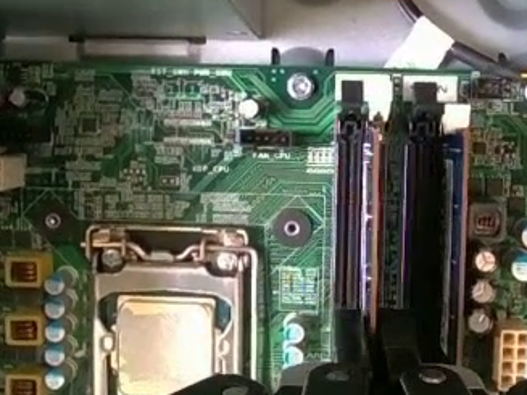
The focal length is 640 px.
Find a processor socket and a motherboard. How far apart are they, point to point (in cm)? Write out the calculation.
Processor socket: at (173, 289), depth ~ 19.4 cm
Motherboard: at (49, 245), depth ~ 19.9 cm
Difference in the image plane ~ 4.2 cm
Depth difference = 19.9 - 19.4 = 0.5 cm
Distance = sqrt(difference in the image plane**2 + depth difference**2) = sqrt(4.2**2 + 0.5**2) = 4.2 cm
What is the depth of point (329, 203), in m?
0.197
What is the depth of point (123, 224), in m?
0.198
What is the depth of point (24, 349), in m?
0.199
